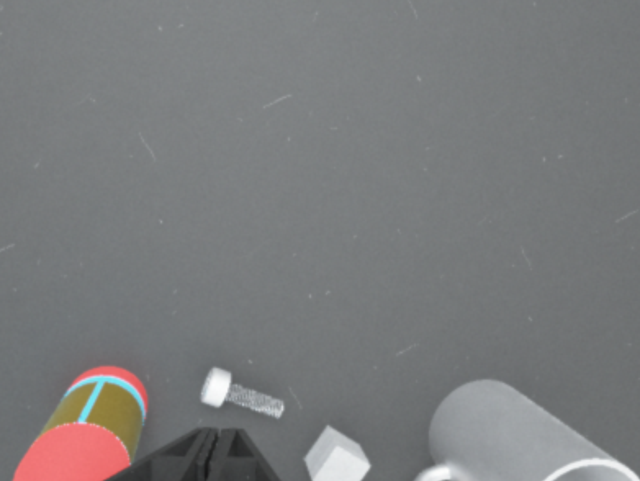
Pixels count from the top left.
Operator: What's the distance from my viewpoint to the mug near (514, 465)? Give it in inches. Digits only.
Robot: 11.5
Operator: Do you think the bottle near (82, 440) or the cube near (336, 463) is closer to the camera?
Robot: bottle
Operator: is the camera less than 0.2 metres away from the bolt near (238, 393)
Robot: No
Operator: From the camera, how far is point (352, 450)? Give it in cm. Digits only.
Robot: 34.5
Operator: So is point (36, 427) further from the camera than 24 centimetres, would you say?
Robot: Yes
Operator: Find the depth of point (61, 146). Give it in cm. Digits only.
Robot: 29.9
